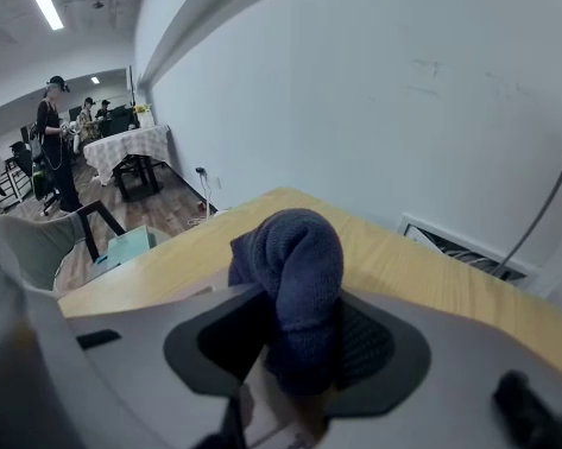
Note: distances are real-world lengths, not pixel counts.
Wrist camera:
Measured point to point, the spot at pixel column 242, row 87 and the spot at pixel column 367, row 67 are 568 mm apart.
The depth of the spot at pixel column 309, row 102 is 366 mm.
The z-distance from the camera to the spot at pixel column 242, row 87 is 610 mm.
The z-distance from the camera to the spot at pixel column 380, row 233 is 223 mm.
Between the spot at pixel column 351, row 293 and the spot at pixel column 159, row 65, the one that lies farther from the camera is the spot at pixel column 159, row 65.
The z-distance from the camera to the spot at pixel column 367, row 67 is 236 mm.
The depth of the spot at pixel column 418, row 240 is 322 mm.
